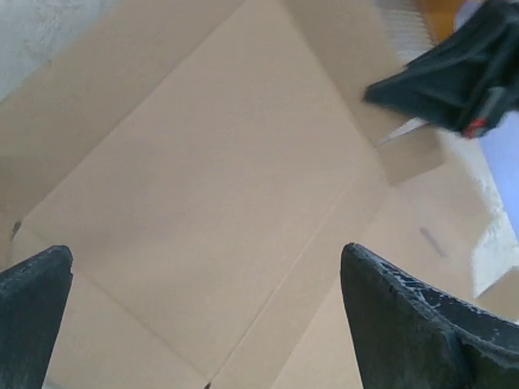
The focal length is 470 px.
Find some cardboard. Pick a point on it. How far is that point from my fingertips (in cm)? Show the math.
Where the fingertips would meet: pixel (205, 257), depth ≈ 14.8 cm
Cardboard: pixel (191, 147), depth ≈ 33.9 cm
Ahead = object depth - fingertip depth = 33.9 - 14.8 = 19.1 cm
Right of the fingertips ≈ -2.0 cm
Down from the fingertips ≈ -4.7 cm
Distance = √(ahead² + right² + down²) = √(19.1² + (-2.0)² + (-4.7)²) = 19.8 cm
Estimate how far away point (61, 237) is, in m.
0.290
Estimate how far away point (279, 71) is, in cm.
37.5
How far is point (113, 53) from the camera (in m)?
0.296
